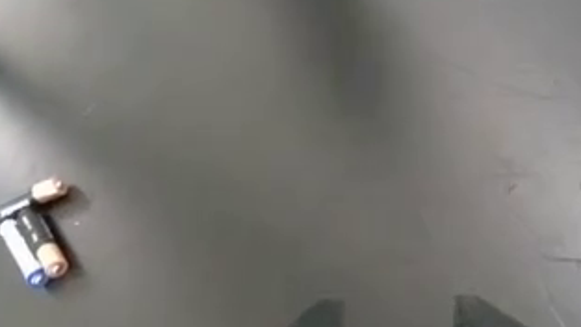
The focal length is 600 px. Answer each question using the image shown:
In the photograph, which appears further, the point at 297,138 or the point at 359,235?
the point at 297,138

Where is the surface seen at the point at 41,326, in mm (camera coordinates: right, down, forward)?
(-115, 76, 282)

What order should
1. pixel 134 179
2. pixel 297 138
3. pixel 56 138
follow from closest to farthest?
1. pixel 297 138
2. pixel 134 179
3. pixel 56 138

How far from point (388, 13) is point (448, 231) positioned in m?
0.108

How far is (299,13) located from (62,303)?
176mm

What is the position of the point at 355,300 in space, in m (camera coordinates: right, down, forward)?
(0.024, 0.050, 0.216)

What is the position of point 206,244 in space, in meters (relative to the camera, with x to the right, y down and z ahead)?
(-0.035, 0.035, 0.259)

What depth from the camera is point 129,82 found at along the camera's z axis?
0.332m

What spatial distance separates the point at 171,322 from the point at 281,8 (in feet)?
0.516

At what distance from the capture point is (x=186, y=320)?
0.246 meters

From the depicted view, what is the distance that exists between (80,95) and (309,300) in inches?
7.63

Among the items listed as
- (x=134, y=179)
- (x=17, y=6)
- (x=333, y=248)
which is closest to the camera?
(x=333, y=248)

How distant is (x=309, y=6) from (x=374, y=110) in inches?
2.89

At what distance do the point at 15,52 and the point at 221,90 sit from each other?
0.175 metres

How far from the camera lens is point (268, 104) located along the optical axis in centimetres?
27.8

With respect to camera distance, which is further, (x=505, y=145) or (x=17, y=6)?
(x=17, y=6)

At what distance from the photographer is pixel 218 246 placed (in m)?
0.256

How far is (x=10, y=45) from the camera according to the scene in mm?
405

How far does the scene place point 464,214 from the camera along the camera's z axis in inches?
8.31

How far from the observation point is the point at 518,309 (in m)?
0.187

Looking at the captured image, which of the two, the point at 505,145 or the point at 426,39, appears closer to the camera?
the point at 505,145

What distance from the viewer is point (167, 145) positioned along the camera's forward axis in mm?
296

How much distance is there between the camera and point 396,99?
248mm
